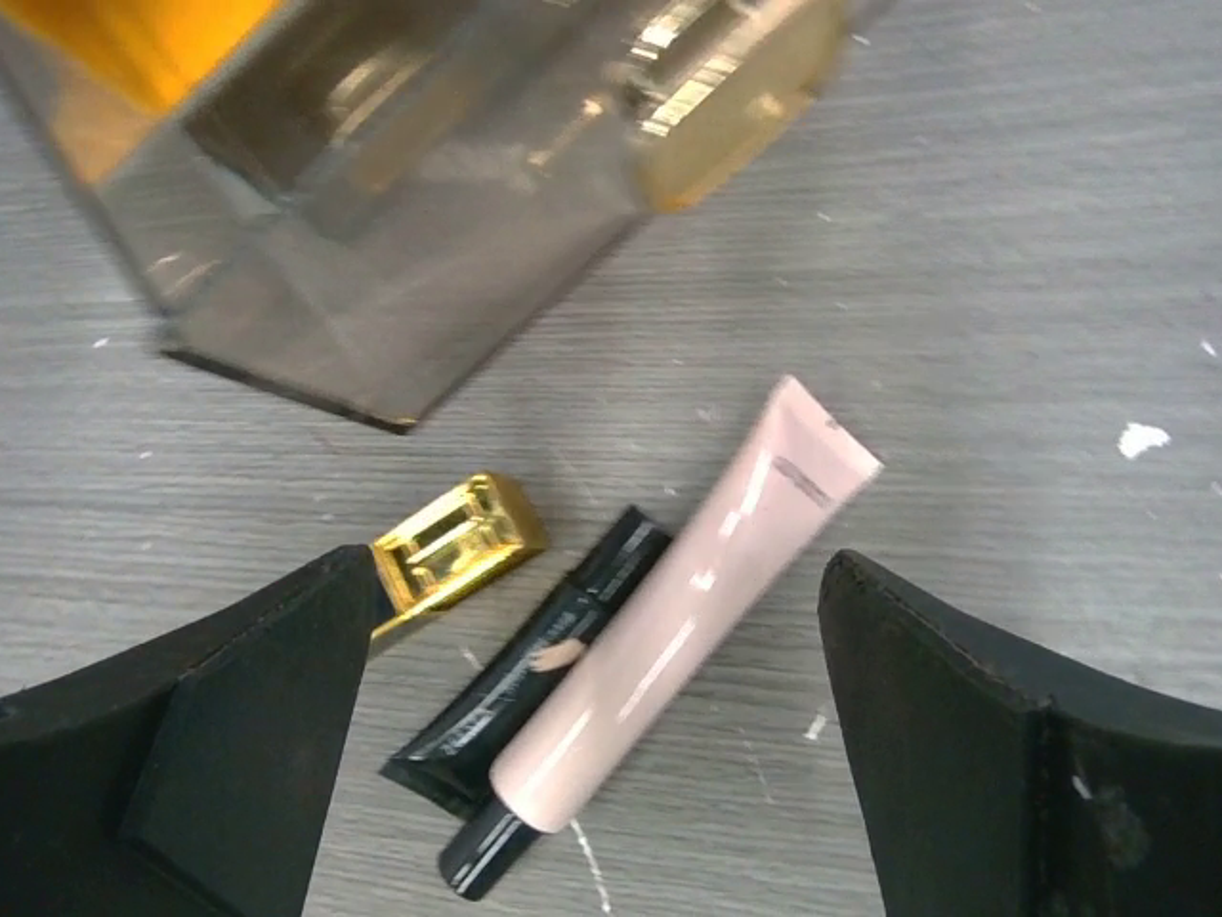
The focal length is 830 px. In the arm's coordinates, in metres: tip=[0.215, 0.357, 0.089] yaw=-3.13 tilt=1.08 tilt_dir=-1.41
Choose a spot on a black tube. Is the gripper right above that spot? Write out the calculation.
Black tube: at (442, 763)
Where the gripper would land: (660, 583)
Gap right in the picture ≈ -0.060 m
Gap up in the picture ≈ -0.045 m
Picture right, in the arm's axes = (cos(yaw), sin(yaw)) = (cos(-3.13), sin(-3.13)) = (-1.000, -0.012)
Picture up, in the arm's axes = (-sin(yaw), cos(yaw)) = (0.012, -1.000)
Move = gap right × picture right + gap up × picture up = -0.060 × (-1.000, -0.012) + (-0.045) × (0.012, -1.000) = (0.059, 0.046) m
Goal = tip + move = (0.215, 0.357) + (0.059, 0.046) = (0.274, 0.403) m
Distance to move = √(0.059² + 0.046²) = 0.075 m
Lined up (within 0.02 m)? 0.075 ≥ 0.02, so no
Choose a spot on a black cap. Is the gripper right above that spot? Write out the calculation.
Black cap: at (491, 839)
Where the gripper would land: (660, 583)
Gap right in the picture ≈ -0.045 m
Gap up in the picture ≈ -0.062 m
Picture right, in the arm's axes = (cos(yaw), sin(yaw)) = (cos(-3.13), sin(-3.13)) = (-1.000, -0.012)
Picture up, in the arm's axes = (-sin(yaw), cos(yaw)) = (0.012, -1.000)
Move = gap right × picture right + gap up × picture up = -0.045 × (-1.000, -0.012) + (-0.062) × (0.012, -1.000) = (0.044, 0.063) m
Goal = tip + move = (0.215, 0.357) + (0.044, 0.063) = (0.259, 0.420) m
Distance to move = √(0.044² + 0.063²) = 0.077 m
Lined up (within 0.02 m)? 0.077 ≥ 0.02, so no
